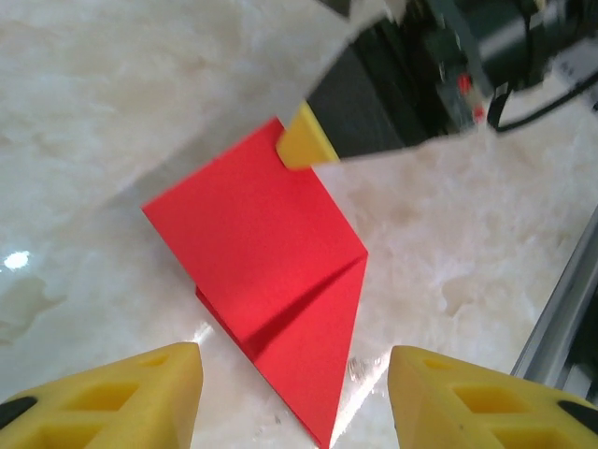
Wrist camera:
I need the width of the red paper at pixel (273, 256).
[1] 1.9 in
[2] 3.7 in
[2] 3.7 in

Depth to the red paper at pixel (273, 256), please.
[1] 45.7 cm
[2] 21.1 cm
[2] 21.1 cm

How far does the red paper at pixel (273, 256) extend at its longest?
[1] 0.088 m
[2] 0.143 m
[2] 0.143 m

